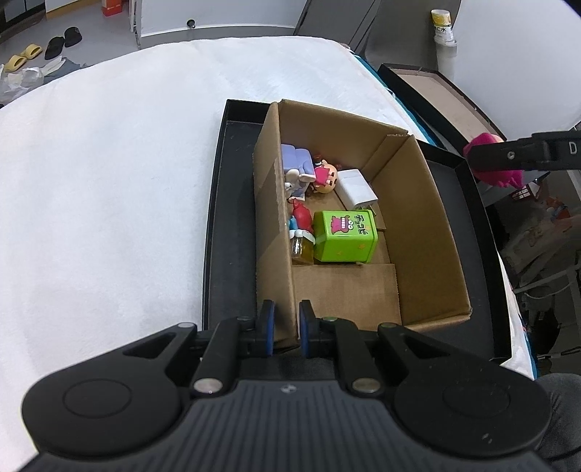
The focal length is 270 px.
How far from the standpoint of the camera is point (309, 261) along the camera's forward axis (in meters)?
0.251

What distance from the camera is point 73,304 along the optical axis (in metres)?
0.187

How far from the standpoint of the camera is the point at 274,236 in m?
0.178

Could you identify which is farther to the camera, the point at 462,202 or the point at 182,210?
the point at 462,202

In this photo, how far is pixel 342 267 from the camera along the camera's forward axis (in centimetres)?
26.2

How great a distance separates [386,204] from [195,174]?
0.714 ft

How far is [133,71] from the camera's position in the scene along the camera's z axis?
1.020 feet

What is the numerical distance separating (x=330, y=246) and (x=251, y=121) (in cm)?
20.4

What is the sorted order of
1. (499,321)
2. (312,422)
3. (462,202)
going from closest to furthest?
1. (312,422)
2. (499,321)
3. (462,202)

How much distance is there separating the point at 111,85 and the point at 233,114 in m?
0.209

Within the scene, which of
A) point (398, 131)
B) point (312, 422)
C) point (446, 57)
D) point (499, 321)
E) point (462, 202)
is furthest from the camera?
point (446, 57)

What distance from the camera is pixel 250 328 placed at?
0.105m

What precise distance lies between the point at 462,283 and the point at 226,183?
0.249m

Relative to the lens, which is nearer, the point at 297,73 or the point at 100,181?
the point at 100,181

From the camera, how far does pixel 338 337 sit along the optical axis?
8.7cm

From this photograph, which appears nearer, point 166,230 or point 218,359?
point 218,359

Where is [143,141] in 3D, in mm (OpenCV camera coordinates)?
(-170, -119, 273)

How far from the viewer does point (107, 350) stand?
0.601 ft

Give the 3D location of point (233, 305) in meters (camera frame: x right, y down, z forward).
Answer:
(-0.047, 0.055, 0.231)

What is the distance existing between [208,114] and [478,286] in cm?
46.2

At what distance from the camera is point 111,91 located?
11.29 inches

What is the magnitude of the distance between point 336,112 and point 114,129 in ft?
0.870

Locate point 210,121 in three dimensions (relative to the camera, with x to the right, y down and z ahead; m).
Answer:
(-0.098, -0.153, 0.311)
